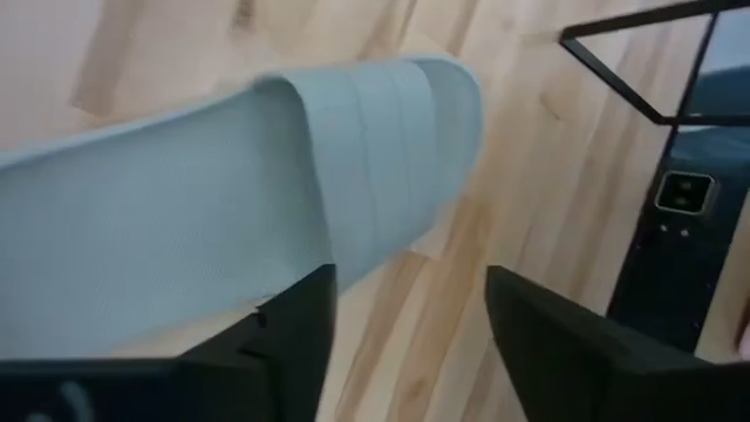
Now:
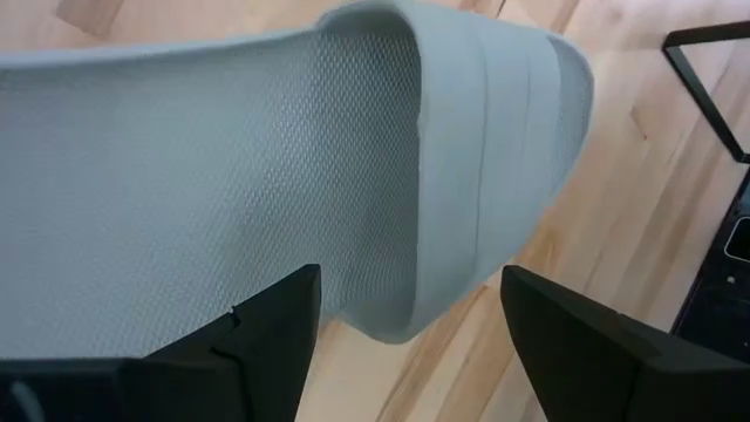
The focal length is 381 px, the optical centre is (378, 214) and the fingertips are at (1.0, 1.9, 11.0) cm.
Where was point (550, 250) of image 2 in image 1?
[482, 220]
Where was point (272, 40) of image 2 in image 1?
[218, 103]
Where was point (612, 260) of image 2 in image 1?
[545, 223]
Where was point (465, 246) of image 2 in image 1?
[370, 239]
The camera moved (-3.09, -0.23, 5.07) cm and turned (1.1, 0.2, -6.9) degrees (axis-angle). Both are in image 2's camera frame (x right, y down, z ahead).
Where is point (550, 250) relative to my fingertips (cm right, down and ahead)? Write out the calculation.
In image 1: (482, 220)
Lens distortion: small
Without the rotation = (482, 220) rotated by (-1.1, -0.2, 6.9) degrees = (479, 240)
Disparity in x = 479 − 550 = -71 px
Pixels from centre = 479 − 378 = 101 px
Depth = (focal length × move right − pixels from centre × move ahead) / disparity = (381 × (-3.09) − 101 × 5.07) / (-71) = (-1177.29 − 512.07) / (-71) = -1689.36 / (-71) = 23.8 cm
Right of the camera = (x − centre x) × depth / focal length = (550 − 378) × 23.8 / 381 = 10.7 cm
Down from the camera = (y − centre y) × depth / focal length = (250 − 214) × 23.8 / 381 = 2.2 cm
Offset = (right, down, depth) − fingertips = (10.7, 2.2, 23.8) − (1.0, 1.9, 11.0) = (9.7, 0.3, 12.8) cm
If I closed now, would that point be between the fingertips? no
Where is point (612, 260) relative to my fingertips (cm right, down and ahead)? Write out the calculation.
In image 1: (545, 223)
Lens distortion: small
Without the rotation = (545, 223) rotated by (-1.1, -0.2, 6.9) degrees = (541, 250)
Disparity in x = 541 − 612 = -71 px
Pixels from centre = 541 − 378 = 163 px
Depth = (focal length × move right − pixels from centre × move ahead) / disparity = (381 × (-3.09) − 163 × 5.07) / (-71) = (-1177.29 − 826.41) / (-71) = -2003.7 / (-71) = 28.2 cm
Right of the camera ≈ 17.5 cm
Down from the camera ≈ 3.5 cm
Offset = (right, down, depth) − fingertips = (17.5, 3.5, 28.2) − (1.0, 1.9, 11.0) = (16.5, 1.6, 17.2) cm
If I closed now, would that point be between the fingertips? no
